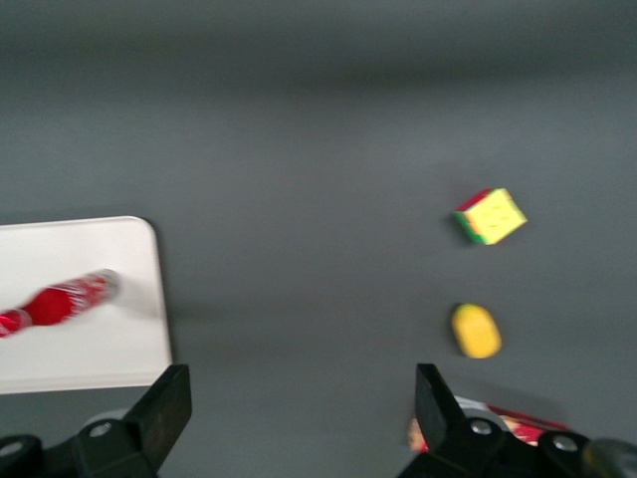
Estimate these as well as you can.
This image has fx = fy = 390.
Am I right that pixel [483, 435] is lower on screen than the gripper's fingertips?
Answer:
yes
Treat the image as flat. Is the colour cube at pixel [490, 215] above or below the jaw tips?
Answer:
above
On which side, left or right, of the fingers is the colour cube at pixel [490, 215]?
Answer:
right
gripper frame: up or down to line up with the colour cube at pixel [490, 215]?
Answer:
up
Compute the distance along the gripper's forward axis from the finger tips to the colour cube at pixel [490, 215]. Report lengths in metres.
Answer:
0.368 metres
